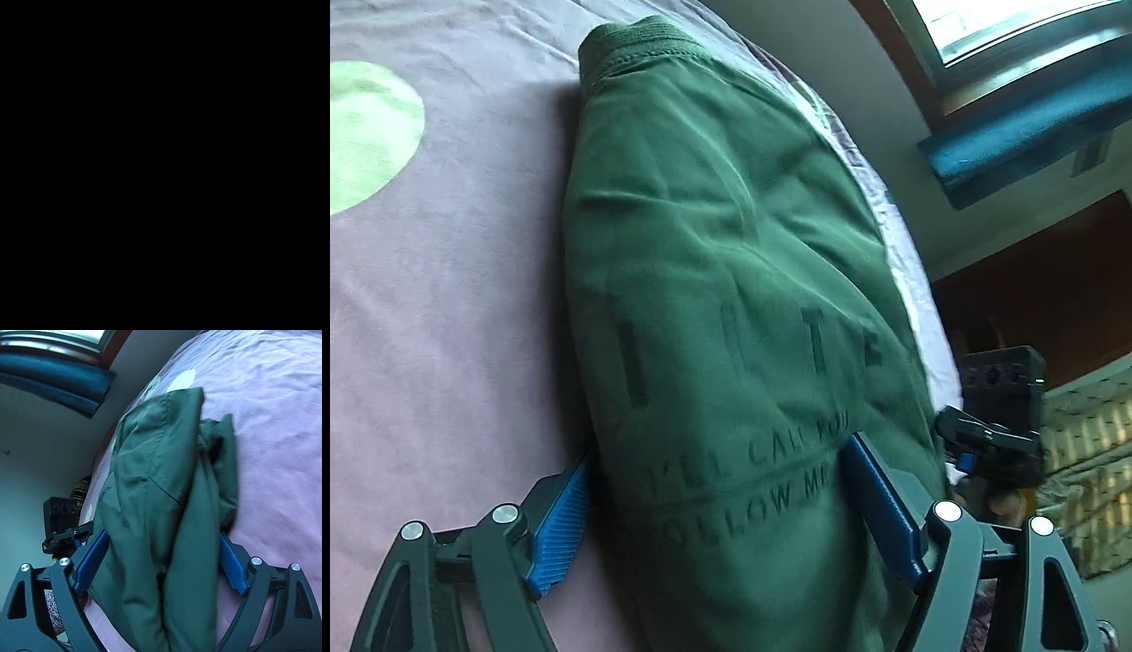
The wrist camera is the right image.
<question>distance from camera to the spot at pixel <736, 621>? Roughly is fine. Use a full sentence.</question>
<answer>The distance from the camera to the spot at pixel <736, 621> is 3 in.</answer>
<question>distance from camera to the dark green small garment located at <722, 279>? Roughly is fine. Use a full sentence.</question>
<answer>The distance from the camera to the dark green small garment located at <722, 279> is 4 in.</answer>
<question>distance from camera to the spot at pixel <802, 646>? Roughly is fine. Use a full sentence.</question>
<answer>The distance from the camera to the spot at pixel <802, 646> is 3 in.</answer>
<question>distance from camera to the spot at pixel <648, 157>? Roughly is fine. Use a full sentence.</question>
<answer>The distance from the camera to the spot at pixel <648, 157> is 4 in.</answer>
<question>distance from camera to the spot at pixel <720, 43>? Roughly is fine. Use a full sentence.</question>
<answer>The distance from the camera to the spot at pixel <720, 43> is 13 in.</answer>
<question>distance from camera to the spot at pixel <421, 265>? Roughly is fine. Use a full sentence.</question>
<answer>The distance from the camera to the spot at pixel <421, 265> is 3 in.</answer>
